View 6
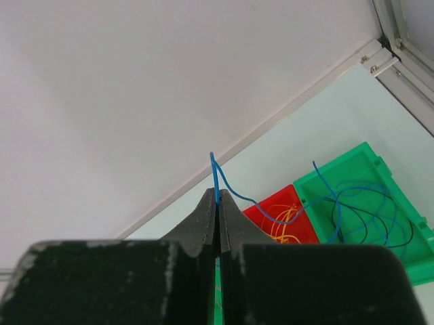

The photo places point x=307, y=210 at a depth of 0.387 m.
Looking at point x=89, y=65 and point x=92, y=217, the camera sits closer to point x=89, y=65.
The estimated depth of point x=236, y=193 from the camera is 0.580 m.
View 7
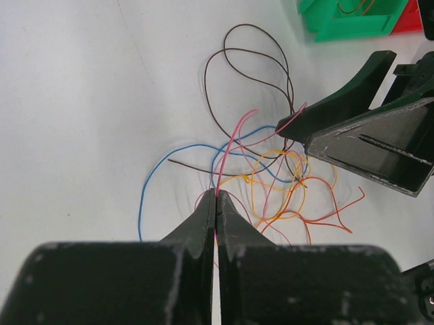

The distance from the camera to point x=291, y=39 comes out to 0.376 m.
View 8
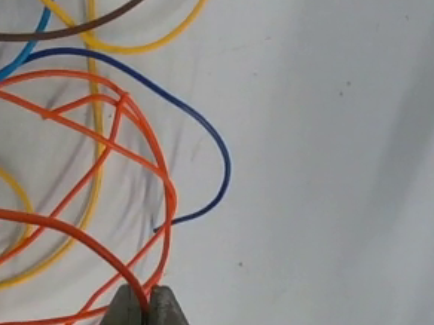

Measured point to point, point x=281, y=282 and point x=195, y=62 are 0.123 m apart.
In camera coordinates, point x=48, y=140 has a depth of 0.177 m.
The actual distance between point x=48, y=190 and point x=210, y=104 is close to 0.067 m.
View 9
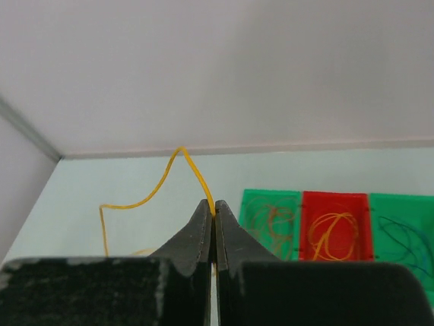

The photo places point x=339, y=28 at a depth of 0.525 m.
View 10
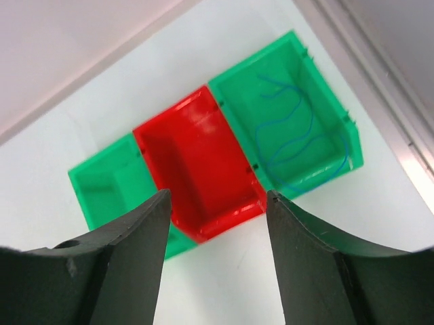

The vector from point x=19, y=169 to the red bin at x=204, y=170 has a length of 0.388 m.
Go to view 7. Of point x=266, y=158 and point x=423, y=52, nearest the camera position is point x=266, y=158.
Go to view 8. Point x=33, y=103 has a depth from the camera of 0.170 m.
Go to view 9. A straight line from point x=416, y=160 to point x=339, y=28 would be 0.357 m long.
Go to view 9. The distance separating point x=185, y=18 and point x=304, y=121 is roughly 0.356 m.
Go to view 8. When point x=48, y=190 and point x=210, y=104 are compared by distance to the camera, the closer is point x=48, y=190.
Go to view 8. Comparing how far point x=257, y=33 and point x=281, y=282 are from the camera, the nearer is point x=257, y=33.
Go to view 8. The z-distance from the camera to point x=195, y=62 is 0.203 m.
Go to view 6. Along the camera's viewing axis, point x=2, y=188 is 0.535 m out.
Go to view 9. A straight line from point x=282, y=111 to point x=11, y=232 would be 0.861 m long.
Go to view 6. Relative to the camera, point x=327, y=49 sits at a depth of 0.483 m.
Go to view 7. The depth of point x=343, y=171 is 0.391 m.
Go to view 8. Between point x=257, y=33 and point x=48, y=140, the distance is 0.086 m.
